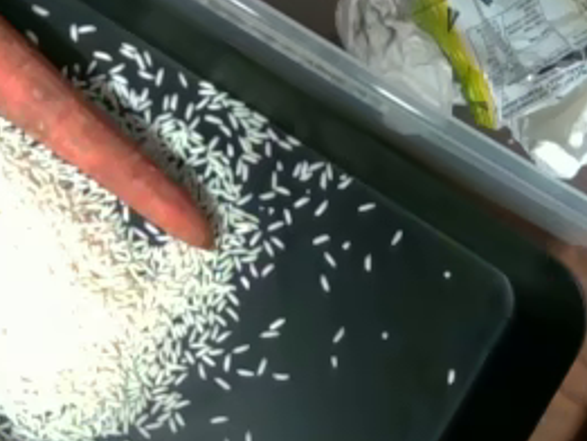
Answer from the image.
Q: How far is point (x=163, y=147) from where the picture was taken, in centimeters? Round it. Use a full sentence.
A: From where the picture was taken, point (x=163, y=147) is about 28 centimeters away.
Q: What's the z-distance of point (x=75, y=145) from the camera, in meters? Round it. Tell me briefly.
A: Point (x=75, y=145) sits 0.26 meters from the camera.
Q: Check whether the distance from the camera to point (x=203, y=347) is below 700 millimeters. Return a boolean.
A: True
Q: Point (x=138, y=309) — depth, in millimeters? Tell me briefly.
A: The camera sees point (x=138, y=309) at a depth of 285 millimeters.
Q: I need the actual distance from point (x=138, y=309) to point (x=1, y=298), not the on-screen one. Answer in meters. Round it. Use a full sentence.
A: In the real scene, point (x=138, y=309) and point (x=1, y=298) are separated by 0.05 meters, point to point.
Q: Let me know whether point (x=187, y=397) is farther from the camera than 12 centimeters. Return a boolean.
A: True
